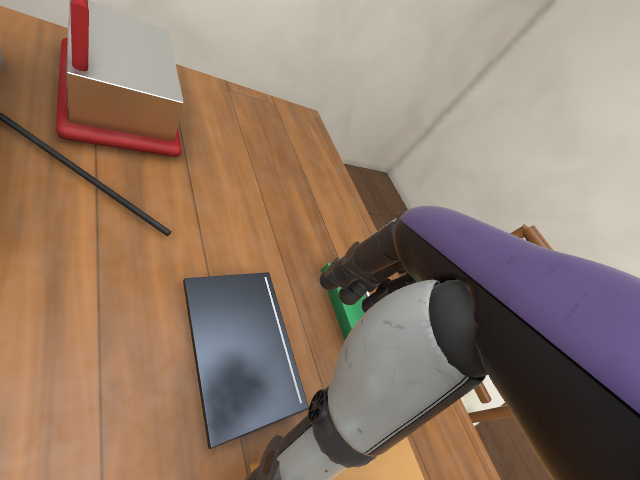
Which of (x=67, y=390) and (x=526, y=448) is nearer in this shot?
(x=67, y=390)

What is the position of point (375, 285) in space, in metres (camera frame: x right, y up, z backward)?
(0.062, -0.050, -0.337)

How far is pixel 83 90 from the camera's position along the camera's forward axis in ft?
1.429

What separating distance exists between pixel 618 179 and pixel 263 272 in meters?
1.951

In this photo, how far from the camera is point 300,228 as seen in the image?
25.38 inches

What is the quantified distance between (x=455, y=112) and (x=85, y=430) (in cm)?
255.2

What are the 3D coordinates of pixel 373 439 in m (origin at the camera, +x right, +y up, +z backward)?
(0.024, -0.088, -0.134)

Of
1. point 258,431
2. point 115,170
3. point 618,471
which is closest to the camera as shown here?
point 618,471

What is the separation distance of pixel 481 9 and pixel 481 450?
6.818 feet

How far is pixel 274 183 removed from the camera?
2.234 feet

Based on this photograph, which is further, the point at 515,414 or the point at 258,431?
the point at 258,431

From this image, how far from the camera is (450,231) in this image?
0.148 m

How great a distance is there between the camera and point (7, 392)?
0.974 ft

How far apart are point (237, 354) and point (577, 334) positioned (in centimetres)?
41.2

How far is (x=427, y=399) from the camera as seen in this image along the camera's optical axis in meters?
0.120

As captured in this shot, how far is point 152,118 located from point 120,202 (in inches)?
6.08

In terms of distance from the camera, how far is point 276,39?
144.3cm

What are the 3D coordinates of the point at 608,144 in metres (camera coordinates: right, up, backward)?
(1.502, 0.497, -1.581)

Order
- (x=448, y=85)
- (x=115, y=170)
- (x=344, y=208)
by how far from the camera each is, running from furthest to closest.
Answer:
(x=448, y=85)
(x=344, y=208)
(x=115, y=170)

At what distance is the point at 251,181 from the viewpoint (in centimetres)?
64.5

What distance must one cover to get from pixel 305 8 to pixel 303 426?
1.665 m

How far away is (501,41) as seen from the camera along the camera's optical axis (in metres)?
1.906

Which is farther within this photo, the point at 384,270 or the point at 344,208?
the point at 344,208
